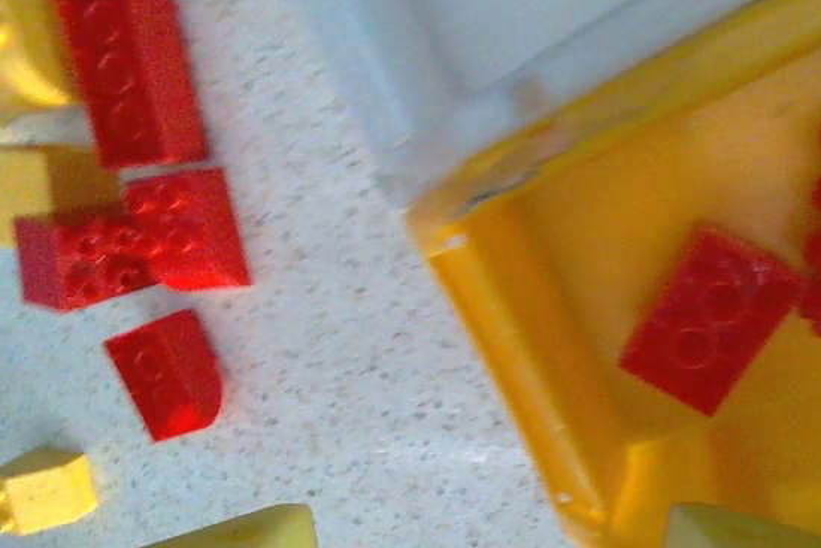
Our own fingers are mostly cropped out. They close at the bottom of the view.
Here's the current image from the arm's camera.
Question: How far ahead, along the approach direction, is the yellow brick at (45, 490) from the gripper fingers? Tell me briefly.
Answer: About 14.7 centimetres, forward only.

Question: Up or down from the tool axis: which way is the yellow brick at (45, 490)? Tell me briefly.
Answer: Shift down.

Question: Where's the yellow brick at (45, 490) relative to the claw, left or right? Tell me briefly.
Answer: Looks like left.

